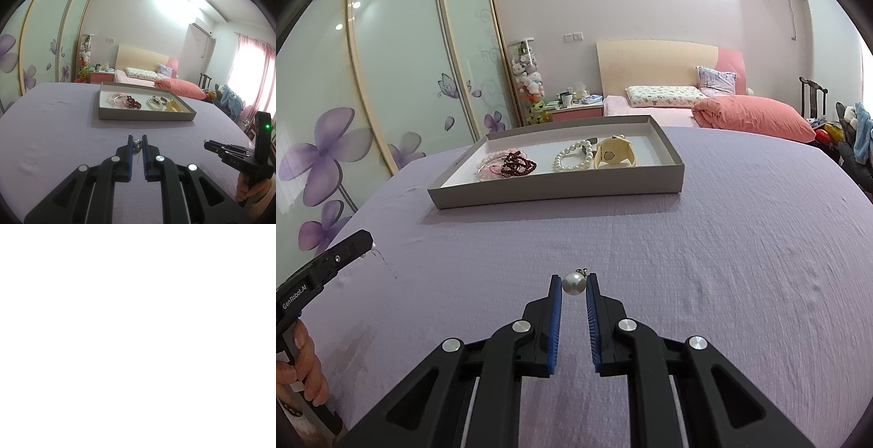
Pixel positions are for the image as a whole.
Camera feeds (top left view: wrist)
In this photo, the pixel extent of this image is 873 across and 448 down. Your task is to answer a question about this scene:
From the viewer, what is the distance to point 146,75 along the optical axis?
190.5 cm

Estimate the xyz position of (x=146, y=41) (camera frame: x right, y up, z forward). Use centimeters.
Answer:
(19.1, 157.5, 196.2)

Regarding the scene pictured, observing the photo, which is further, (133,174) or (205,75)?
(205,75)

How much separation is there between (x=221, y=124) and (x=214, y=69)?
117.26 inches

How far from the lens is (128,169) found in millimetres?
71

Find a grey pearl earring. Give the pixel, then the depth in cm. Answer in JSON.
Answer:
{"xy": [136, 146], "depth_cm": 11.5}

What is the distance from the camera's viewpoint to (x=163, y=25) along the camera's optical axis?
178.9 centimetres

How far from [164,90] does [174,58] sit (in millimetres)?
2345

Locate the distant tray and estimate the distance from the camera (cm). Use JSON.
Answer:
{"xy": [146, 118], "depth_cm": 29.4}

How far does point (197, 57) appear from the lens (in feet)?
7.942

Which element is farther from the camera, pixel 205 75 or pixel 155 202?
pixel 205 75

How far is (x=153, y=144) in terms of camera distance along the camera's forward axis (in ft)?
0.744

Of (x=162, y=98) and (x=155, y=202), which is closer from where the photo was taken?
(x=155, y=202)

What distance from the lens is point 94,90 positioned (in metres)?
0.396

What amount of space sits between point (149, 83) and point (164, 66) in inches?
31.73

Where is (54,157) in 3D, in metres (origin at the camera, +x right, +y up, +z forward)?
(-0.151, -0.080, 0.133)

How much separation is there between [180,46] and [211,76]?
130.3cm

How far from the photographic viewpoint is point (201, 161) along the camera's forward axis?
0.203m

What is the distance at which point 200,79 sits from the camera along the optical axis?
7.715 feet
